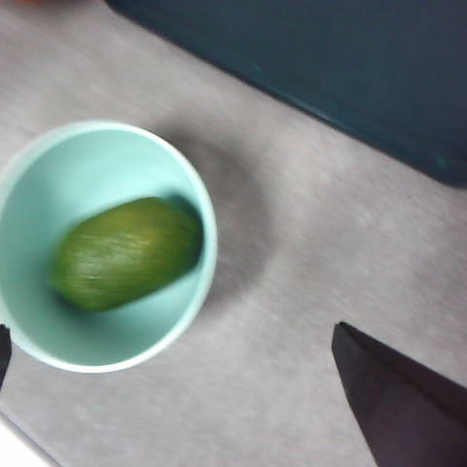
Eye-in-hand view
Operator: State the lateral offset of the bowl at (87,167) with respect to the gripper tips. I need it in cm. Reply in plain English.
Robot: Should be 4.7 centimetres left.
Operator: tcp to the bowl along the approach axis, how far
I need it in cm. Reply in plain English.
Robot: About 13.2 centimetres, forward only.
Operator: For the hand to aim right at the bowl, up or down according to its camera? Reply in plain English.
Robot: Up from the camera's view.
